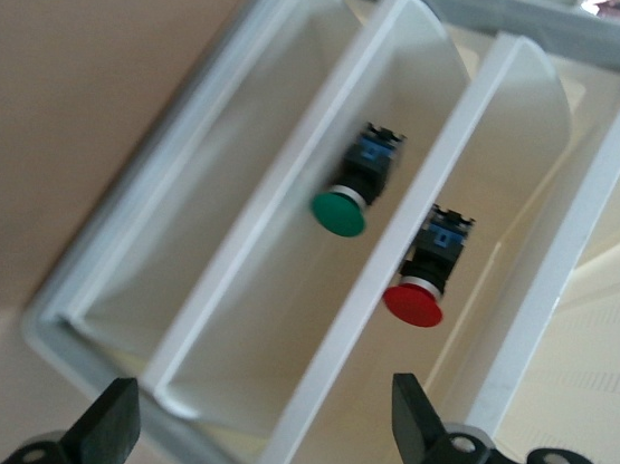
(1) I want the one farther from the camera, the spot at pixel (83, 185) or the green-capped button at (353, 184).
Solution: The green-capped button at (353, 184).
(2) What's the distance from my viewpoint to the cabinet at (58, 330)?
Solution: 22.8 cm.
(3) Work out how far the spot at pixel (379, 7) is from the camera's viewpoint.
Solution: 24.2 cm.
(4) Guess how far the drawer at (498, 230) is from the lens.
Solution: 43.4 cm.
